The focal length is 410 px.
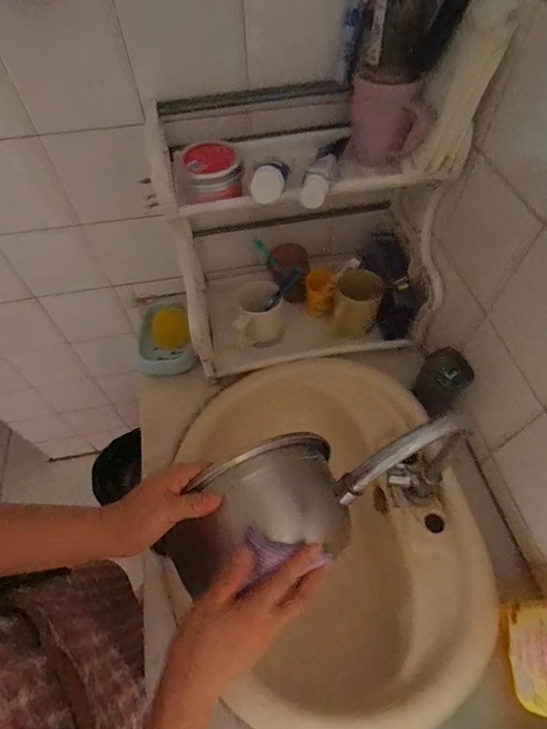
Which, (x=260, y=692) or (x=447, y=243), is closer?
(x=260, y=692)

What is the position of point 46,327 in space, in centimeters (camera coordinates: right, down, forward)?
(-48.2, -7.8, 85.9)

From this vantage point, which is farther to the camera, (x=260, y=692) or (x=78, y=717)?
(x=260, y=692)

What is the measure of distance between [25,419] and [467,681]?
1122mm

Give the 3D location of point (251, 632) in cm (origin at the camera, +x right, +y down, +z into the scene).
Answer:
(-1.8, 22.3, 33.7)

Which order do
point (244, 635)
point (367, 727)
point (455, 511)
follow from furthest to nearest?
point (455, 511), point (367, 727), point (244, 635)

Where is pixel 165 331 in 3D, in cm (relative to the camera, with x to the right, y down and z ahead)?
(-21.3, -6.5, 80.2)

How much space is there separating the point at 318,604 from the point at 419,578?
13.8 cm

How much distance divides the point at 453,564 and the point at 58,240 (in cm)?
79.5

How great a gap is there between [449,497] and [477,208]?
1.389ft

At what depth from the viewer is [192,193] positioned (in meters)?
0.527

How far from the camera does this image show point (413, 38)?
0.462 m

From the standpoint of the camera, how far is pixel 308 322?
0.755 m

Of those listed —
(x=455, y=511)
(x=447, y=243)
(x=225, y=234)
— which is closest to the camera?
(x=455, y=511)

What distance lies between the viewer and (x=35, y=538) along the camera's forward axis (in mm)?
345

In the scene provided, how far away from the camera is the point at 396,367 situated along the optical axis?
0.716 meters

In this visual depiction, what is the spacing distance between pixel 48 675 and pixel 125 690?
0.484 feet

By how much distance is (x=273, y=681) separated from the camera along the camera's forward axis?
0.497 metres

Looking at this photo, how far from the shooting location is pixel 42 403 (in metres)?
1.071

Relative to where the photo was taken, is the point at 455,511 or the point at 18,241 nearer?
the point at 455,511

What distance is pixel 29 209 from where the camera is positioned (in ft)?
2.131

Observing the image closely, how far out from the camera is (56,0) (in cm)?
45.1

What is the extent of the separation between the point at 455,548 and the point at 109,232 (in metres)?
0.735
